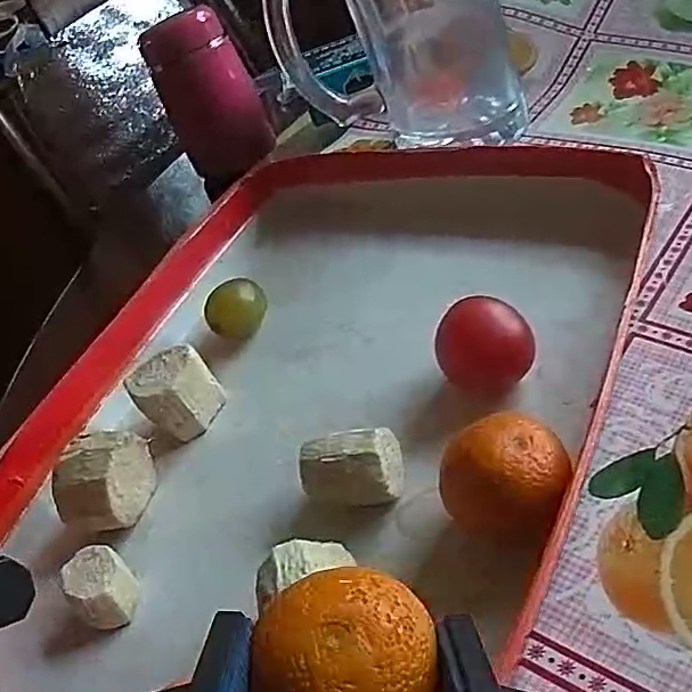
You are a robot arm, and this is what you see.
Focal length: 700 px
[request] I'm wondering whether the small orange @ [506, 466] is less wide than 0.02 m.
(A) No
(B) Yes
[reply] (A)
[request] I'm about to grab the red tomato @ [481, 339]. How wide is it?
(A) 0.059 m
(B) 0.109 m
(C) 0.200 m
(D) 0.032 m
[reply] (D)
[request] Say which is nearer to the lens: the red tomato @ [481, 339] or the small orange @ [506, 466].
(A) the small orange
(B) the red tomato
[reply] (A)
